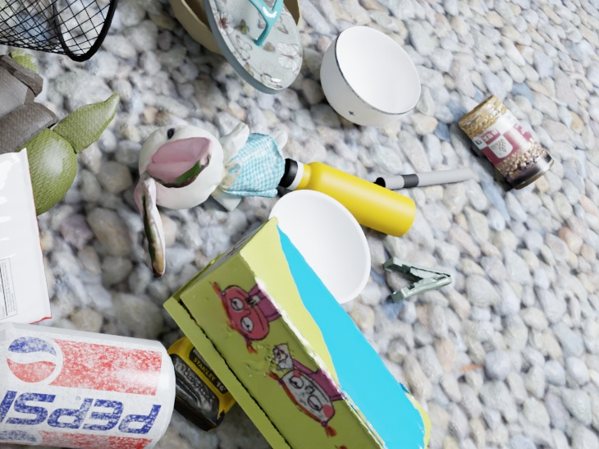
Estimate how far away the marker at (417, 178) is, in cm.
83.5
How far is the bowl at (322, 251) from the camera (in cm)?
69.6
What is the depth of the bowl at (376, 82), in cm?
82.5
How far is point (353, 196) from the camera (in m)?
0.73
